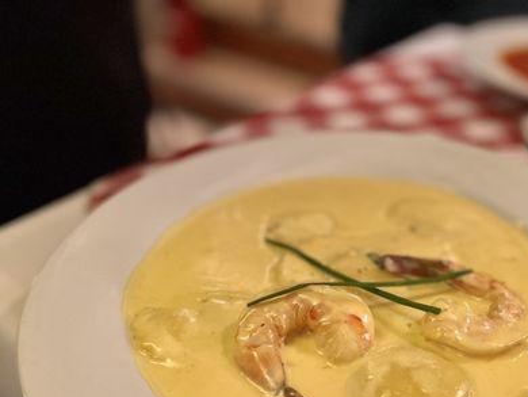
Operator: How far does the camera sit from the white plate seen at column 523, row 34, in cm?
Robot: It's 92.8cm away.
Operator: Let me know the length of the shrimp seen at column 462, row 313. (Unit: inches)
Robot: My estimate is 3.2in.
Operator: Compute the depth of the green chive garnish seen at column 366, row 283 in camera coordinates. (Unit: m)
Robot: The green chive garnish seen at column 366, row 283 sits about 0.521m away.
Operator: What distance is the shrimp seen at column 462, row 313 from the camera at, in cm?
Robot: About 51.1cm.
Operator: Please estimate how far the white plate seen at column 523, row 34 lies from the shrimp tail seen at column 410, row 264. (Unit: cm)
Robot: Looks like 43.7cm.
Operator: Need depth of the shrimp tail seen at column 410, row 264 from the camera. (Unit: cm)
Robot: 55.2cm, roughly.
